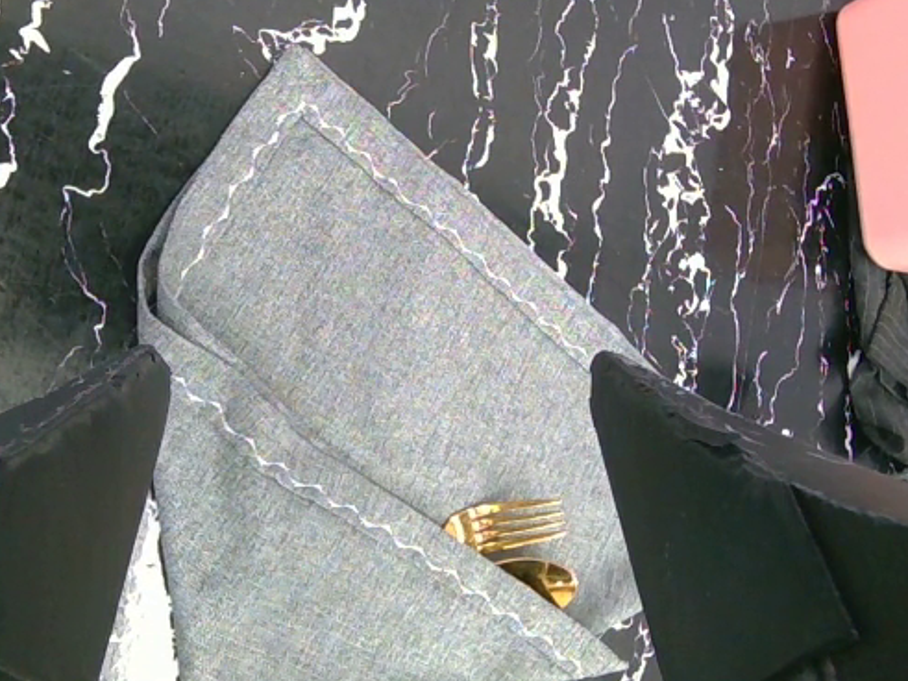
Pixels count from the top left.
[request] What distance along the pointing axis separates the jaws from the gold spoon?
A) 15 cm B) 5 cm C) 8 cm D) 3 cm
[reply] B
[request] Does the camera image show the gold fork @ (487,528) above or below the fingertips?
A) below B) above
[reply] A
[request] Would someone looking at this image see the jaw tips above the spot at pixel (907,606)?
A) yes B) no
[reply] A
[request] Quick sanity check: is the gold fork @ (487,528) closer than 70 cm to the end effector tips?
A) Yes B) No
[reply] A
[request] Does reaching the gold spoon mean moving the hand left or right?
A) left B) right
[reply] B
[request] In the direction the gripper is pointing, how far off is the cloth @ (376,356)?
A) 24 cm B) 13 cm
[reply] B
